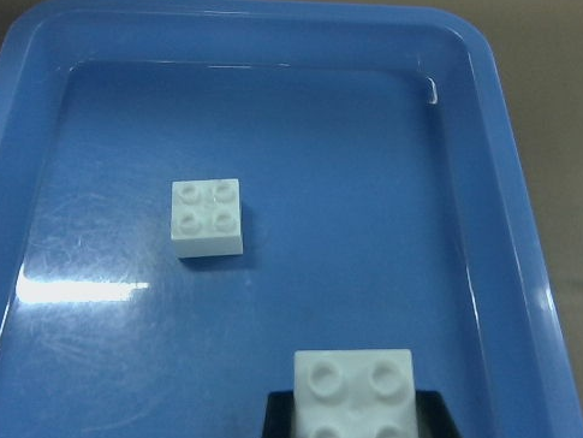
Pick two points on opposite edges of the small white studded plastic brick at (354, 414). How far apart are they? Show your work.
True span ≈ 3.1 cm
Edge pixels: (296, 415), (415, 413)
Apparent span = sqrt((415 - 296)^2 + (415 - 413)^2) = 119 px
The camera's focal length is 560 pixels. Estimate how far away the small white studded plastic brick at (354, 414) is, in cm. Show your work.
Depth = focal length * true span / apparent span = 560 * 3.1 / 119 = 14.6 cm
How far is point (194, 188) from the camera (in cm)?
26.8
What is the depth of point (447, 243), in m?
0.286
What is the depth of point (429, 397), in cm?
15.1
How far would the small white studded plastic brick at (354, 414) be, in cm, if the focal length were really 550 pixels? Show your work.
Depth = focal length * true span / apparent span = 550 * 3.1 / 119 = 14.3 cm
